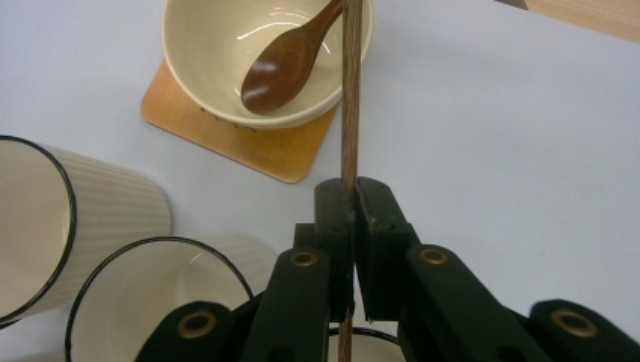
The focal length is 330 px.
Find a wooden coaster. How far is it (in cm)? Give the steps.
Location: (276, 151)
Endpoints: (144, 99), (318, 147)
Size in pixels = √((318 − 144)² + (147 − 99)²) = 180 px
Actual size ≈ 14.0 cm
Depth = focal length × actual size / size in pixels = 330 × 14.0 / 180 = 25.7 cm
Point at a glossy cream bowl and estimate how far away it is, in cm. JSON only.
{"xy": [219, 32], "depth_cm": 22.1}
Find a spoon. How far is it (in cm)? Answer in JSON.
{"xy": [276, 77], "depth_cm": 21.7}
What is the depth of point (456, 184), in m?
0.23
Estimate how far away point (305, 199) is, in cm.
23.8
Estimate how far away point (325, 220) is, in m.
0.09
